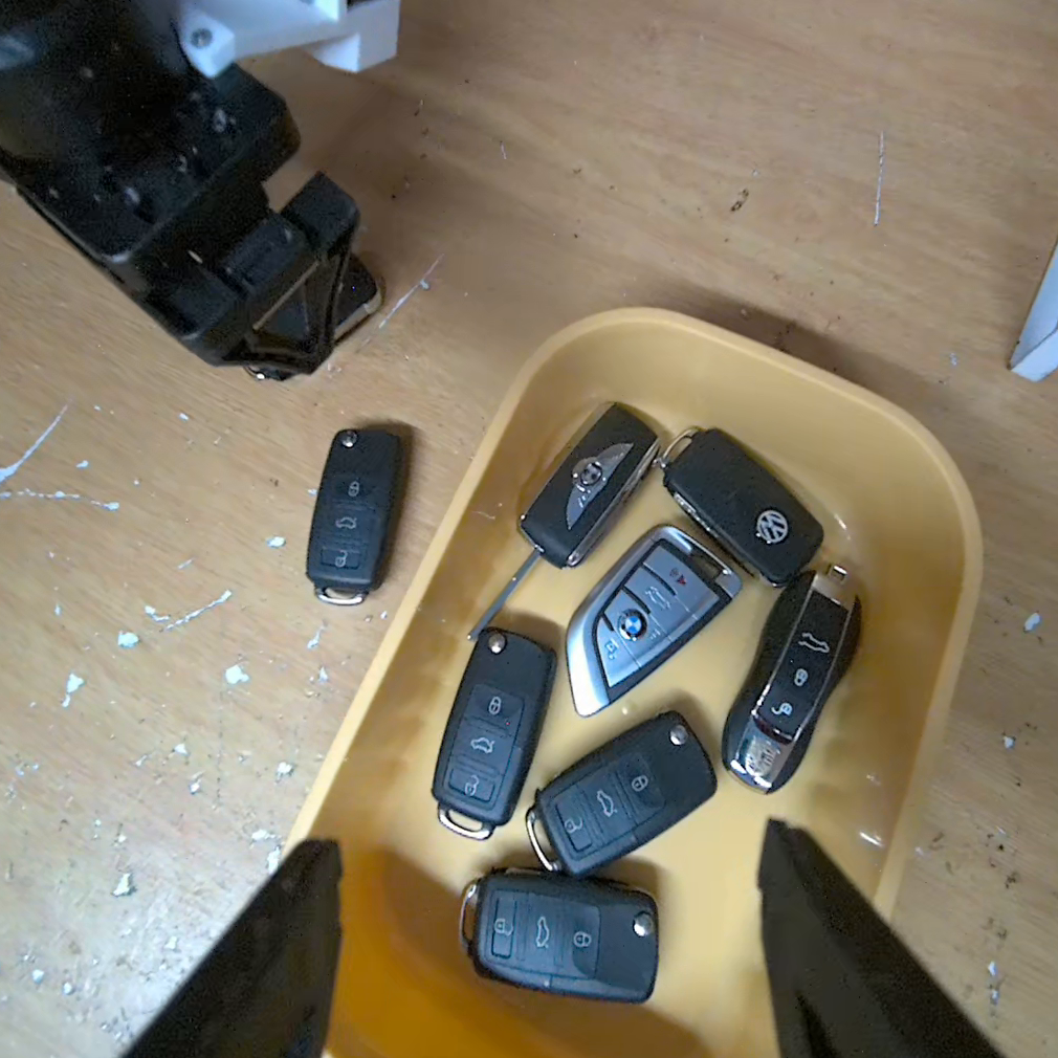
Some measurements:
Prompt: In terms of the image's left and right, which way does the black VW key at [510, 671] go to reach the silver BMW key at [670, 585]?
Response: Right.

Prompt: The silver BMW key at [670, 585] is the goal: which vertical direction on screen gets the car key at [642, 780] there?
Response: Up.

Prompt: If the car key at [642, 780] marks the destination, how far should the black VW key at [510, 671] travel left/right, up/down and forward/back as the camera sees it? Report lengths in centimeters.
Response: Right by 4.8 cm; down by 3.3 cm; back by 1.5 cm.

